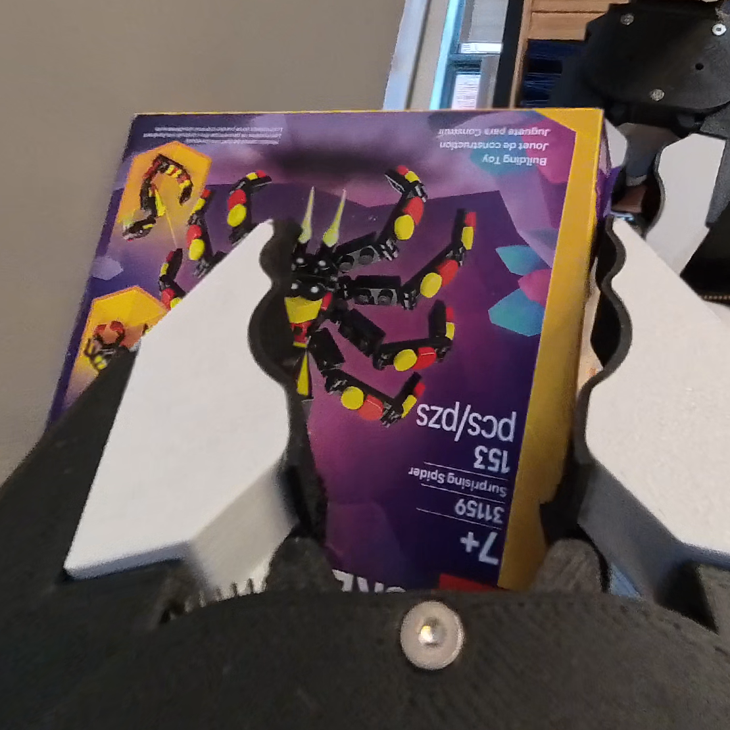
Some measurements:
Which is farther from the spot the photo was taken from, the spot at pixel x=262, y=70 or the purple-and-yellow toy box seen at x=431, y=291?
The spot at pixel x=262, y=70
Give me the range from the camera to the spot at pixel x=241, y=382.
8.9 cm
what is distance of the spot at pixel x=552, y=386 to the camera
11.5 cm
